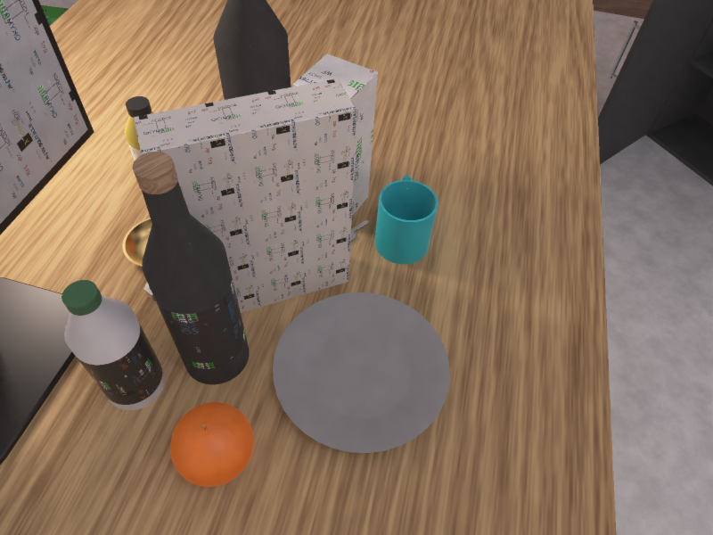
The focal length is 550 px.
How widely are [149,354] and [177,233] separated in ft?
0.59

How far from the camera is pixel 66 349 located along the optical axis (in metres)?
0.64

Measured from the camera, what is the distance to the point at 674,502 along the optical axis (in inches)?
48.87

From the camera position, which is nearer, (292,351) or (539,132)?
(292,351)

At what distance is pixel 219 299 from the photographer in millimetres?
523

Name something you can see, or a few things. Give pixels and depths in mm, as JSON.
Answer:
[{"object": "bottle", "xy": [111, 347], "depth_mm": 515}, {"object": "mug", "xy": [402, 234], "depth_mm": 703}, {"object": "box", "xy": [268, 184], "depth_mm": 545}]

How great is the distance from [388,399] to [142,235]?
40.5 centimetres

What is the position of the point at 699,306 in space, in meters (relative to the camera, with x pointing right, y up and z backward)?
(0.981, -0.111, -1.576)

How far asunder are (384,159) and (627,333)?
3.301 feet

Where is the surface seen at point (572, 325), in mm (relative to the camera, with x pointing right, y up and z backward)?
(276, -74, -702)

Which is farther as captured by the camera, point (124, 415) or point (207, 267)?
point (124, 415)

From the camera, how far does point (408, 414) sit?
61.0 centimetres

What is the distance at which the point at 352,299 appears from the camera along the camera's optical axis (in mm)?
694

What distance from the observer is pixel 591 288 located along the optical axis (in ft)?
2.43

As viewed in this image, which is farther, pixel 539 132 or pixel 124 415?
pixel 539 132

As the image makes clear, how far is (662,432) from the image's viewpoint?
134.0 centimetres

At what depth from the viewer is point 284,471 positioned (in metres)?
0.58

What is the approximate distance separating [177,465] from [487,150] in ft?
2.17
